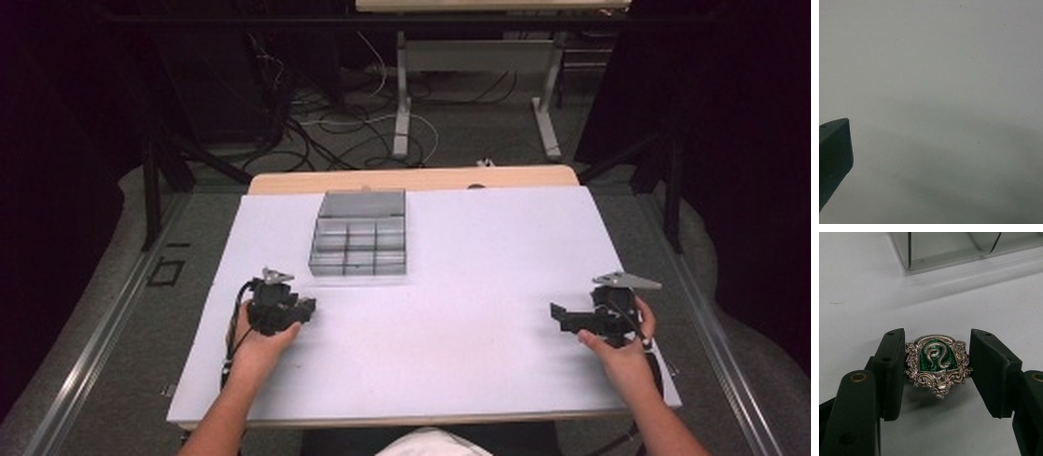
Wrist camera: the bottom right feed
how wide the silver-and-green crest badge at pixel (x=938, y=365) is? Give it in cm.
2.9cm

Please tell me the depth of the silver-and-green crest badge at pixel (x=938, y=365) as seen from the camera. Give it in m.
About 0.093m from the camera.

